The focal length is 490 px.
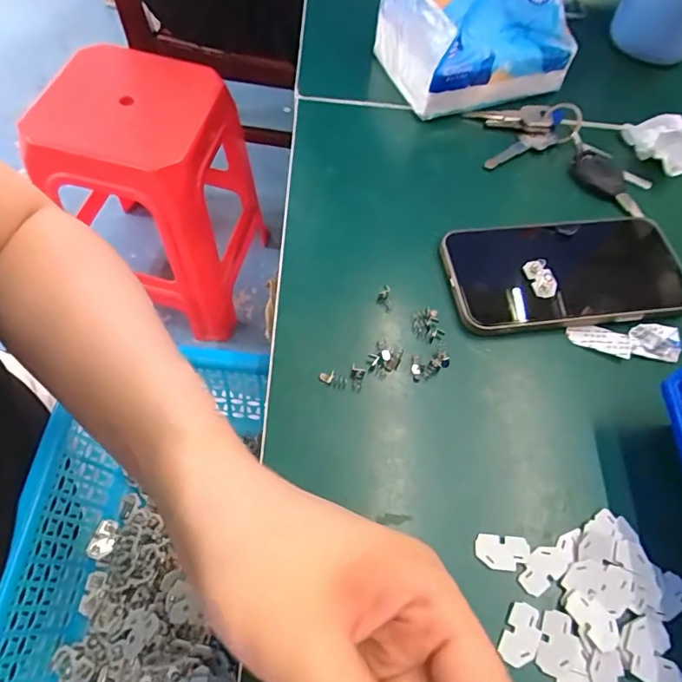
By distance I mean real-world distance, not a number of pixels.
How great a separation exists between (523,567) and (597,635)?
0.133ft

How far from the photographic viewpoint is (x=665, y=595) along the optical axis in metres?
0.24

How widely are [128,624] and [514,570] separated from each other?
9.48 inches

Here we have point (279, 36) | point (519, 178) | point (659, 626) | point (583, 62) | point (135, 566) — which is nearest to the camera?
point (659, 626)

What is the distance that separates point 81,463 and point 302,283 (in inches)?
7.56

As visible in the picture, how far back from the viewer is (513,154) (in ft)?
1.25

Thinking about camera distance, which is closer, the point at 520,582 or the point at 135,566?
the point at 520,582

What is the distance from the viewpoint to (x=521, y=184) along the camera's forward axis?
1.243 ft

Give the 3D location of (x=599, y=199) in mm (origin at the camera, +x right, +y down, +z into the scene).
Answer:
(191, -105, 365)

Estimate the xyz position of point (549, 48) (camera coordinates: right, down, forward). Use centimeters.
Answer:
(15.9, -22.4, 37.6)

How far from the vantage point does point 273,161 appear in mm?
1230

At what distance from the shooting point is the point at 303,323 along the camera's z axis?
0.30m

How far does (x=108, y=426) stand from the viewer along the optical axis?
0.701ft

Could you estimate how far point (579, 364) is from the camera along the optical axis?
0.983 ft

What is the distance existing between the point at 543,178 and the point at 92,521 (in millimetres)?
417

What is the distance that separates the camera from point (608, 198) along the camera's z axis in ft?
1.19

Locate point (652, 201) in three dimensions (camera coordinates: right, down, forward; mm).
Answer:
(247, -110, 390)

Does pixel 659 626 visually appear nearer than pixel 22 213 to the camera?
Yes

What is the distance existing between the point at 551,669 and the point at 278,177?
47.30 inches

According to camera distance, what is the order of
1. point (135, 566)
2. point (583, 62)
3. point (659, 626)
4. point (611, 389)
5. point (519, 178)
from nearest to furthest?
point (659, 626), point (611, 389), point (135, 566), point (519, 178), point (583, 62)

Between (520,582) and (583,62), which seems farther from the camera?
(583,62)

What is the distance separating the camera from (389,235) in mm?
340

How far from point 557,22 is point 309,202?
0.23 metres
